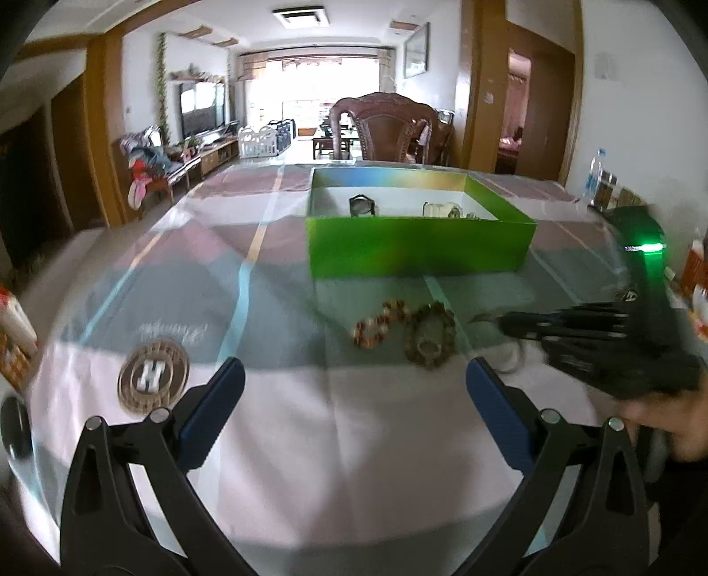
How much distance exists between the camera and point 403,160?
1.033 meters

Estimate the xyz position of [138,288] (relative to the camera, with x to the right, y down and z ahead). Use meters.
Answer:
(-0.274, 0.010, 0.265)

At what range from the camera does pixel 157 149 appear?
2.207 metres

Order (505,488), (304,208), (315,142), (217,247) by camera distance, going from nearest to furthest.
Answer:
1. (505,488)
2. (217,247)
3. (304,208)
4. (315,142)

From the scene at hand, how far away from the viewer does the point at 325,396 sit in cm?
18.3

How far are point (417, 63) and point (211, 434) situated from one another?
15.234 ft

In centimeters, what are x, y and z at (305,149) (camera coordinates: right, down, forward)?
(-91.8, -246.2, 460.9)

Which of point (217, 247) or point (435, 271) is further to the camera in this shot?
point (217, 247)

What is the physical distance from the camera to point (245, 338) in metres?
0.222

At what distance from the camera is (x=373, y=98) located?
919 mm

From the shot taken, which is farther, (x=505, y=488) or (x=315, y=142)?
(x=315, y=142)

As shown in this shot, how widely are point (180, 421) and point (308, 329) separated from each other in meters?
0.171

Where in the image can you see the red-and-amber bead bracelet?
[379, 324]

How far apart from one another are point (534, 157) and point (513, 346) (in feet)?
11.189

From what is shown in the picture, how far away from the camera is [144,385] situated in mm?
168

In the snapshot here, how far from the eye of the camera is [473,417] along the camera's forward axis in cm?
16.9

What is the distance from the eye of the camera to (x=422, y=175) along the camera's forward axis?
1.420 feet

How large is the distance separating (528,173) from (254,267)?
3.536 metres
